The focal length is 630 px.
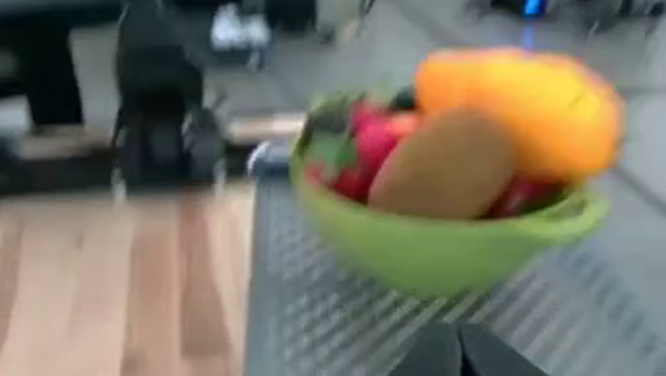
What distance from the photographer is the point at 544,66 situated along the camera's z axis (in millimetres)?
305

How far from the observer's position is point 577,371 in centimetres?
28.7

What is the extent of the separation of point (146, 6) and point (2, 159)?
0.222 meters

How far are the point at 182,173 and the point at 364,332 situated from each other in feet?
1.512

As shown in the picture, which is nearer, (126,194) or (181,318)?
(181,318)

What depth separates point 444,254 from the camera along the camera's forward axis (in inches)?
11.07

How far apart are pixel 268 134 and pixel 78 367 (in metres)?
0.435

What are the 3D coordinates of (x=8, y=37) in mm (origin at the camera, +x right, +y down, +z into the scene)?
(-440, -203, 927)

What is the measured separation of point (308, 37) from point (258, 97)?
1.185 metres

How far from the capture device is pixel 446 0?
17.616ft

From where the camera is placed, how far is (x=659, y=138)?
308.3 centimetres

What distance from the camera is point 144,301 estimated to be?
0.553 meters

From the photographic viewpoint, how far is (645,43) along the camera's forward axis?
15.251 feet

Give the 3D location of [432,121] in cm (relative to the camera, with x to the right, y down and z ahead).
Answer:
(4.6, -3.0, 29.0)

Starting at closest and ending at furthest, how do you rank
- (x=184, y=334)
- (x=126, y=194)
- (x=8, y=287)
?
(x=184, y=334) → (x=8, y=287) → (x=126, y=194)

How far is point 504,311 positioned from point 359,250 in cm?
9.1

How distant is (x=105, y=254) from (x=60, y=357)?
140 millimetres

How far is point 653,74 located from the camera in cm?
399.9

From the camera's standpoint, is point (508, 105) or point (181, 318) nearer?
point (508, 105)

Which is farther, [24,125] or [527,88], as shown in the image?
[24,125]

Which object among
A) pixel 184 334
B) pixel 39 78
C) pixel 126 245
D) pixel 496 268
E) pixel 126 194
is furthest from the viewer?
pixel 39 78

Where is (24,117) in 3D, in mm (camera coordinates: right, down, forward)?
(-441, -99, 966)

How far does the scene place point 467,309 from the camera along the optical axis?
331 mm
